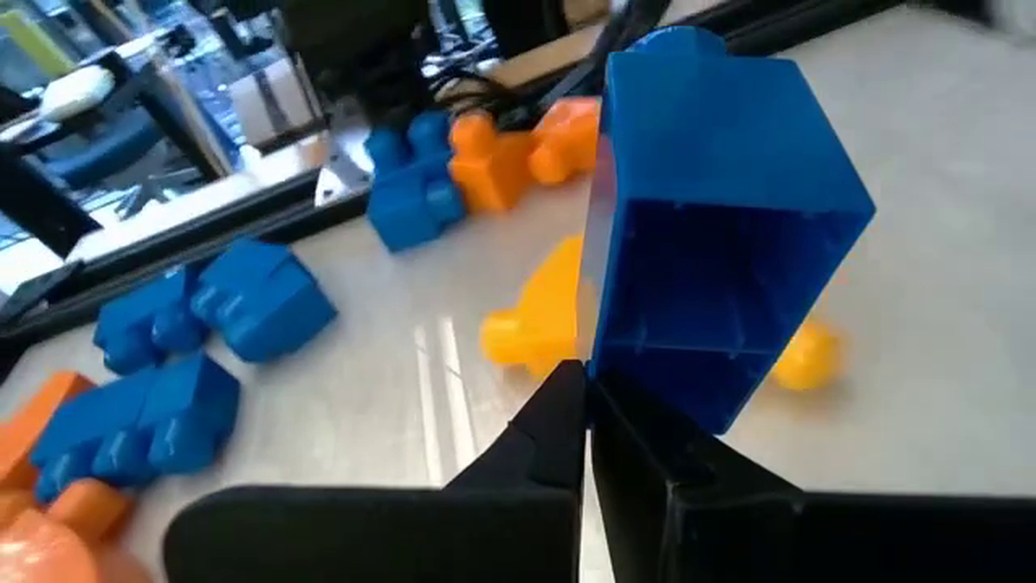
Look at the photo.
Input: the orange block at pixel (491, 175) how wide
Output: 4.8 cm
Input: Which is the closer of the two, the orange block at pixel (491, 175) or the blue block at pixel (729, 185)?
Output: the blue block
